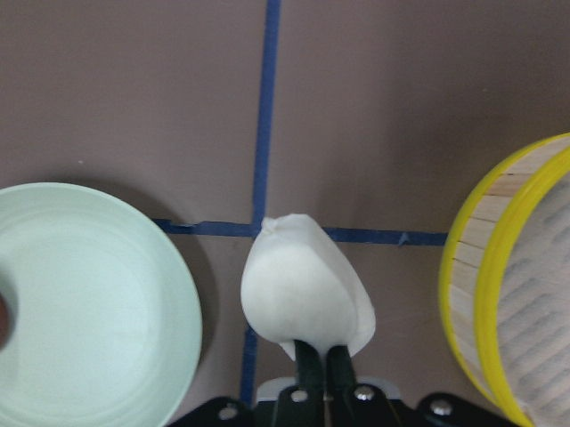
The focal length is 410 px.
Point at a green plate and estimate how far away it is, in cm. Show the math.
Position in the image: (100, 351)
Edge pixels: (7, 305), (199, 305)
Apparent size = 199 − 7 = 192 px
Actual size ≈ 14.0 cm
Depth = focal length × actual size / apparent size = 410 × 14.0 / 192 = 29.9 cm
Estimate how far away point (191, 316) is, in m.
0.280
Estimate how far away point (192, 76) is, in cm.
29.1
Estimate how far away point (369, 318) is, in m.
0.170
